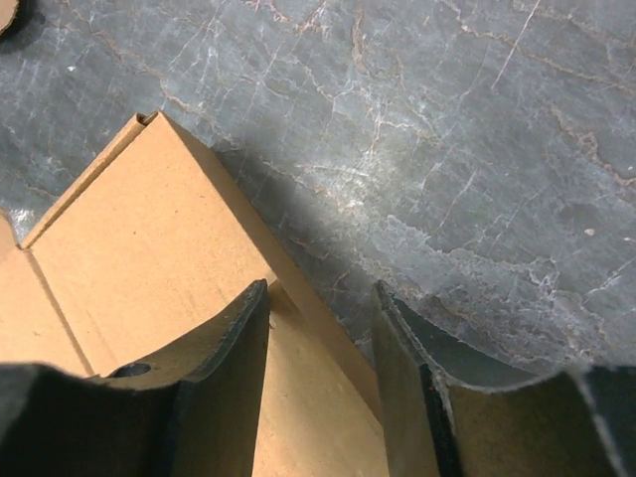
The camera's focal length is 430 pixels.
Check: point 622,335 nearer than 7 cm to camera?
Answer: no
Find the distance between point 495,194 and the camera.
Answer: The camera's distance to point 495,194 comes out to 17.1 cm.
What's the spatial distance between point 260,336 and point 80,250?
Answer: The straight-line distance between point 260,336 and point 80,250 is 10.8 cm.
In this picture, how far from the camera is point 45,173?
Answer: The distance from the camera to point 45,173 is 27.5 cm.
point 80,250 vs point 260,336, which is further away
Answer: From the camera's viewpoint, the farther of point 80,250 and point 260,336 is point 80,250.
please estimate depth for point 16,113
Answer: The range from the camera to point 16,113 is 28.8 cm.
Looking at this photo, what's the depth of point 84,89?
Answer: The estimated depth of point 84,89 from the camera is 26.3 cm.
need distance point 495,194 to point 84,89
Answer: As the crow flies, point 495,194 to point 84,89 is 24.3 cm.
